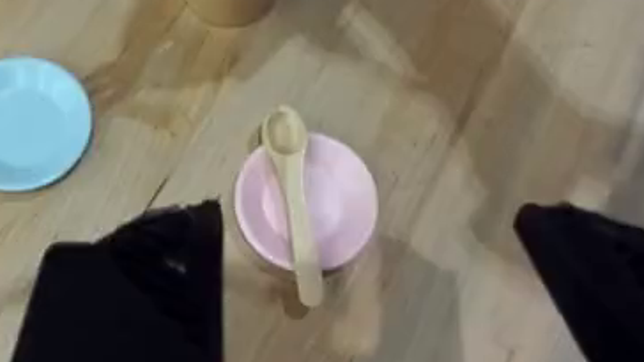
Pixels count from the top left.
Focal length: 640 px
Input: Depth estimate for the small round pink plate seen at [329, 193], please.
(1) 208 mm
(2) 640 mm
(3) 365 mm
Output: 3
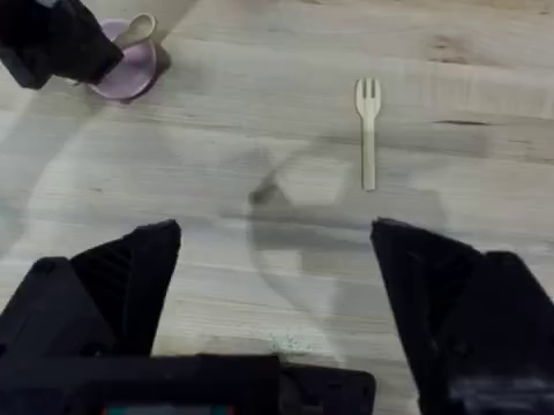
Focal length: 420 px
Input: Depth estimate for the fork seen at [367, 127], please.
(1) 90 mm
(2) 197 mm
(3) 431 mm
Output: 3
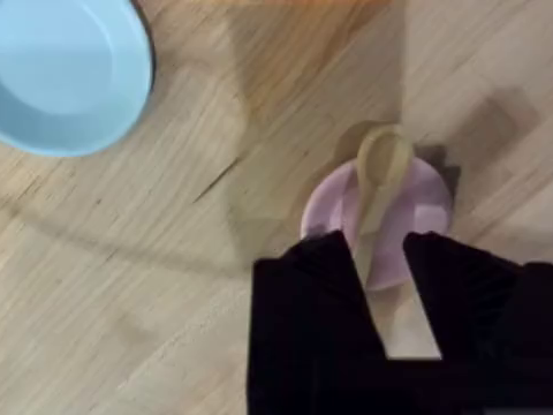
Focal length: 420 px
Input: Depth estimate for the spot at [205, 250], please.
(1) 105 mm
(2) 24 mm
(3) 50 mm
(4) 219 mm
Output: 4
